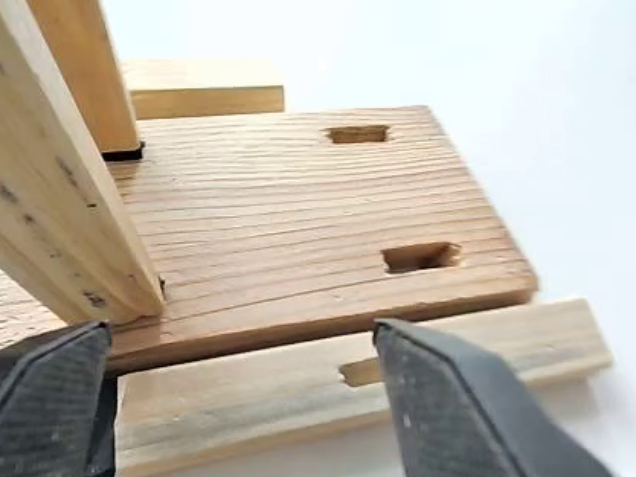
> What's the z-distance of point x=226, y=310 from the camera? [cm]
16.0 cm
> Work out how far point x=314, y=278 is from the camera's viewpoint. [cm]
17.9 cm
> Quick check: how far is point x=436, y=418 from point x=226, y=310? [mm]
101 mm
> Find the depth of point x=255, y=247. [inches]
7.2 in
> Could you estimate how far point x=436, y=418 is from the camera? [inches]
2.9 in
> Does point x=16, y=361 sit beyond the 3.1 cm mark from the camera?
Yes
